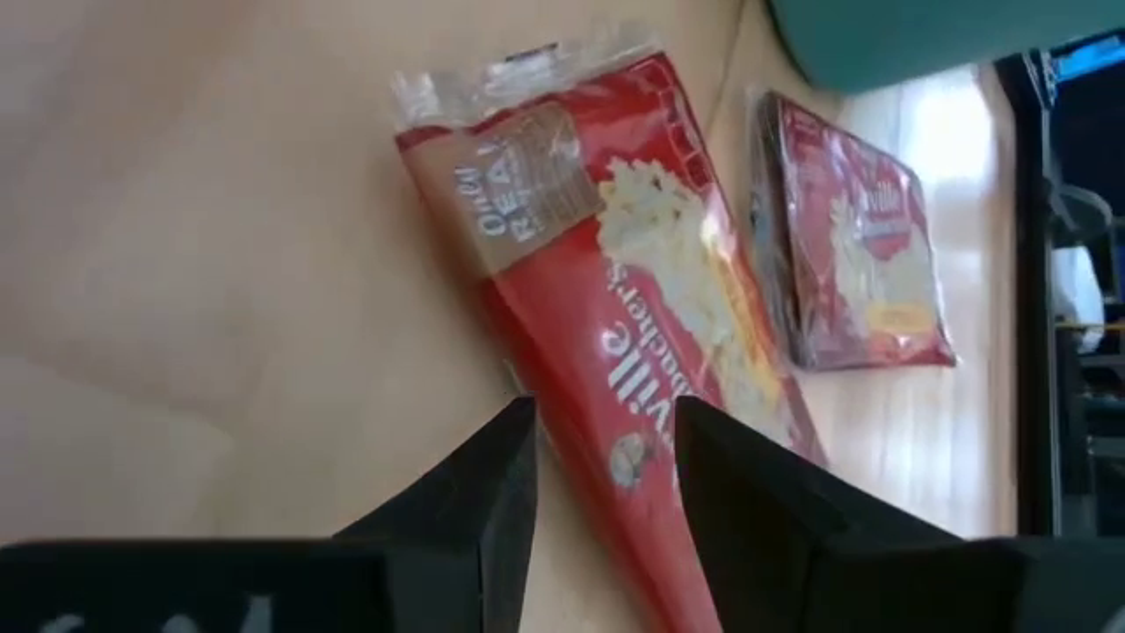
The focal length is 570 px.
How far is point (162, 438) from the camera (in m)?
0.089
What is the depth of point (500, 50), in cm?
14.2
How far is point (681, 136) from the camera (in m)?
0.169
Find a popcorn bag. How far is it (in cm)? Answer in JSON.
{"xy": [846, 264], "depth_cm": 22.3}
